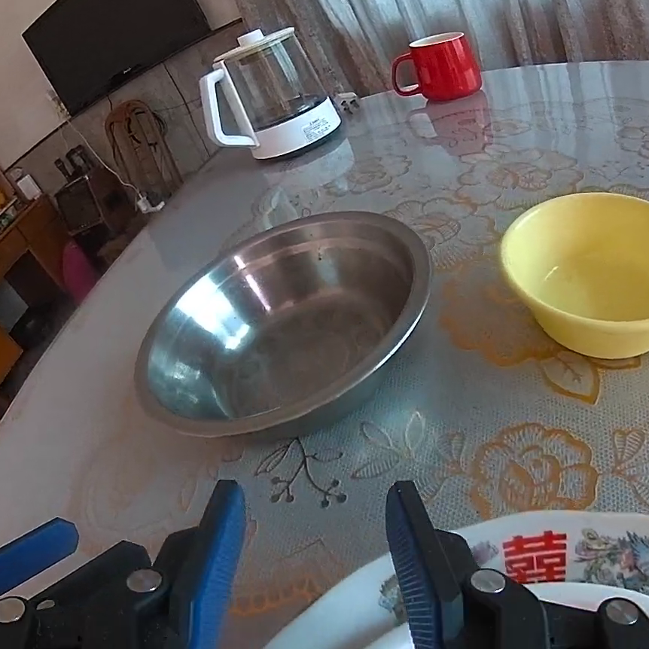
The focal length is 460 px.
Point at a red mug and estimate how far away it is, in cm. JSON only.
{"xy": [447, 69], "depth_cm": 49.6}
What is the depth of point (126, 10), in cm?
146.3
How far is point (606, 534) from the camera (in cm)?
11.3
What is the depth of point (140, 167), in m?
2.080
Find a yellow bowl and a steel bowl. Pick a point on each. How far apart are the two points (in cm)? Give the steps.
Yellow bowl: pixel (607, 269), depth: about 22.5 cm
Steel bowl: pixel (280, 337), depth: about 30.6 cm
Difference across the image: about 19.5 cm
Depth difference = 30.6 - 22.5 = 8.1 cm
Total distance = sqrt(difference across the image^2 + depth difference^2) = sqrt(19.5^2 + 8.1^2) = 21.1 cm
